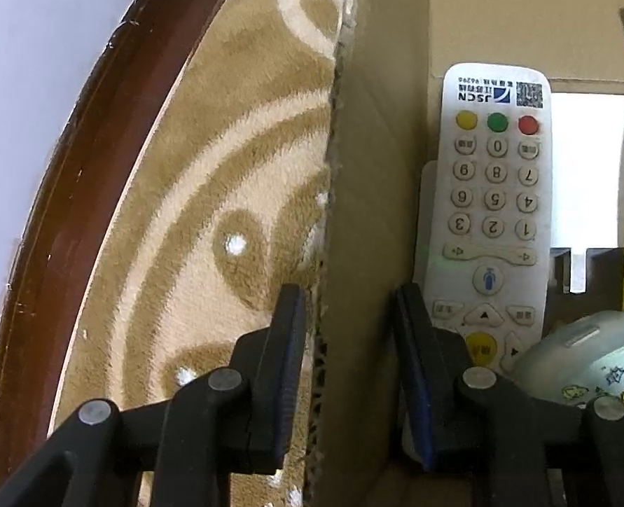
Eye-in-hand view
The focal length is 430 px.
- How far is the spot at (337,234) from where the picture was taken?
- I'd estimate 9 centimetres.
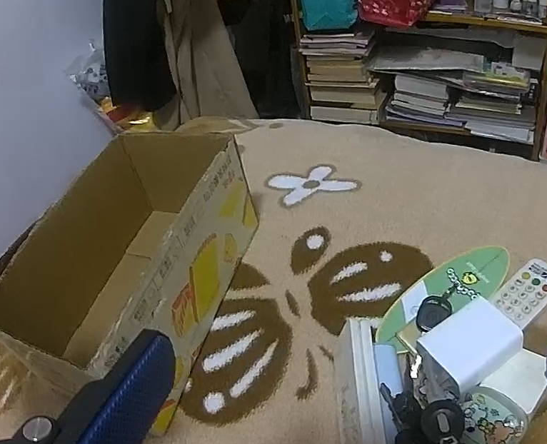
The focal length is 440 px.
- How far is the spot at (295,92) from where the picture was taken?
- I'd estimate 129 centimetres.
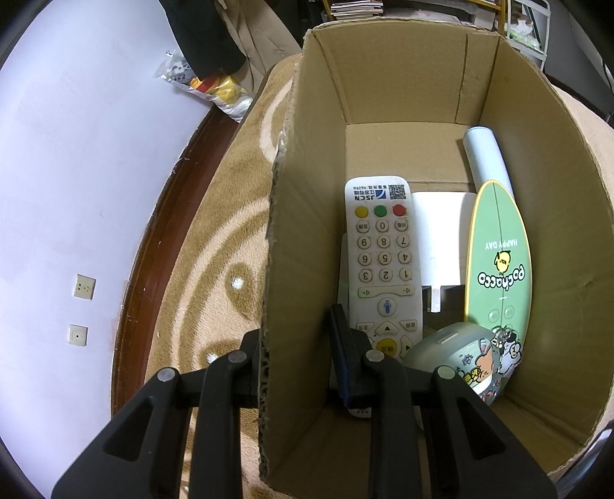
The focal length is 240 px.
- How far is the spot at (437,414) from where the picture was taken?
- I'd estimate 5 centimetres.
